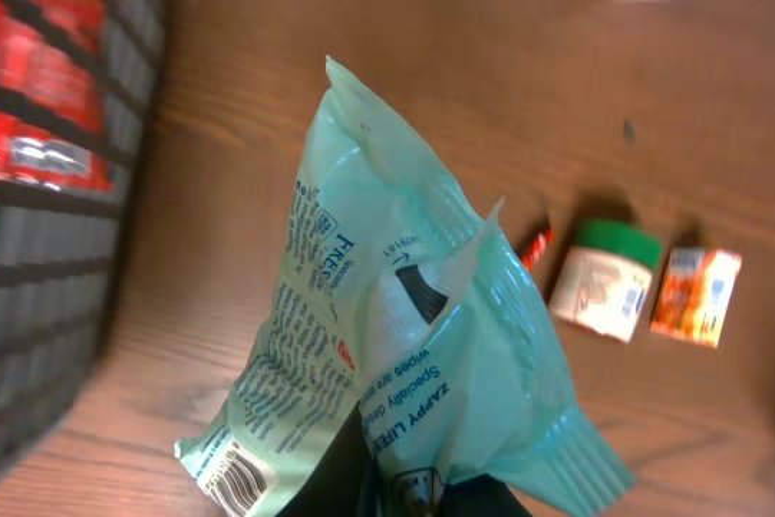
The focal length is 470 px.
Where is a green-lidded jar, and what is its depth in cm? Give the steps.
Location: (613, 257)
Opposite edges: (587, 327), (625, 225)
Size in the image = sqrt((625 - 587)**2 + (327 - 225)**2) = 109 px
Physical size ~ 8.3 cm
Depth = focal length * physical size / size in the image = 470 * 8.3 / 109 = 35.8 cm
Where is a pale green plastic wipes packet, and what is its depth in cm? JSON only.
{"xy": [405, 332], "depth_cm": 7.2}
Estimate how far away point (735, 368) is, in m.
0.432
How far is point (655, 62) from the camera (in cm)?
41.6
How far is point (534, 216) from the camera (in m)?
0.404
